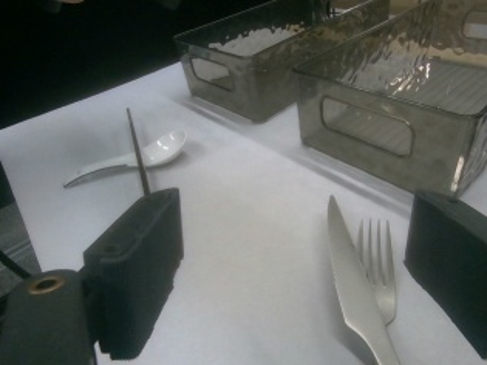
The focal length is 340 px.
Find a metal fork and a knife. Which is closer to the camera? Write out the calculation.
Metal fork: pixel (379, 274), depth ≈ 21.1 cm
Knife: pixel (364, 317), depth ≈ 17.7 cm
Depths: 17.7 < 21.1
Closer: knife
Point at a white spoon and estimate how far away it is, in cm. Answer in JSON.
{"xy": [163, 150], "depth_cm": 34.8}
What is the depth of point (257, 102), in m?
0.36
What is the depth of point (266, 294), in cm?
21.2
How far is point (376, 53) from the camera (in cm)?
36.3
